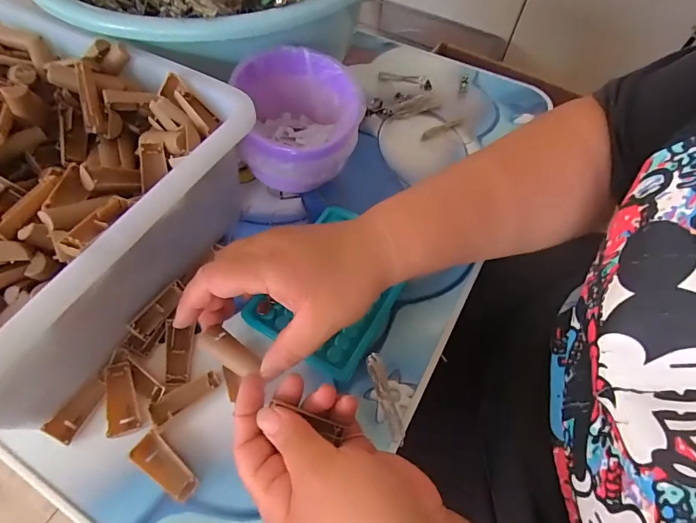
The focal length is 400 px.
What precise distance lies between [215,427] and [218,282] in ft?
0.393

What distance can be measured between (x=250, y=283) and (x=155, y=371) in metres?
0.126

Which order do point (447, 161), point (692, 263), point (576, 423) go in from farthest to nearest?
point (447, 161) > point (576, 423) > point (692, 263)

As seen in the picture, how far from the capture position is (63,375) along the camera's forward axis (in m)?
0.285

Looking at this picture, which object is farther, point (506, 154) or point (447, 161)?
point (447, 161)

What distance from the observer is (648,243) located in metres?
0.213

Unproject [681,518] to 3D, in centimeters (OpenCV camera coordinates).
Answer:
(12.6, 9.7, 15.2)

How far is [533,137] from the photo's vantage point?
0.952ft

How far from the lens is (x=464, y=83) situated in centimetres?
47.8

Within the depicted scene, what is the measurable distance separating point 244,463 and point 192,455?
0.073m

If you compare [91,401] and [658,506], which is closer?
[658,506]

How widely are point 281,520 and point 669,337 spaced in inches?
8.20

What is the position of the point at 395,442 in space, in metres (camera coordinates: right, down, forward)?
(0.032, 0.123, 0.271)

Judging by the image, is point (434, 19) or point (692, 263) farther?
point (434, 19)

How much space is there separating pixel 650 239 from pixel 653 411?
0.088m

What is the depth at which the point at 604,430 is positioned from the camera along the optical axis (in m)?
0.205

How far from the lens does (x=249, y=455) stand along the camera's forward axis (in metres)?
0.226

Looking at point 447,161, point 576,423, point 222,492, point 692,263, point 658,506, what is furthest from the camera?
point 447,161

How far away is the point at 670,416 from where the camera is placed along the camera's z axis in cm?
17.6

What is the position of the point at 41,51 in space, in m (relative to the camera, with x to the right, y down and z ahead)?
(-0.269, -0.184, 0.347)

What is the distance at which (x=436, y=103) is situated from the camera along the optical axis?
1.523 ft

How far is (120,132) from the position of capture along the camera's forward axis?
0.316 metres

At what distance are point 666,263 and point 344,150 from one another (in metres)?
0.235
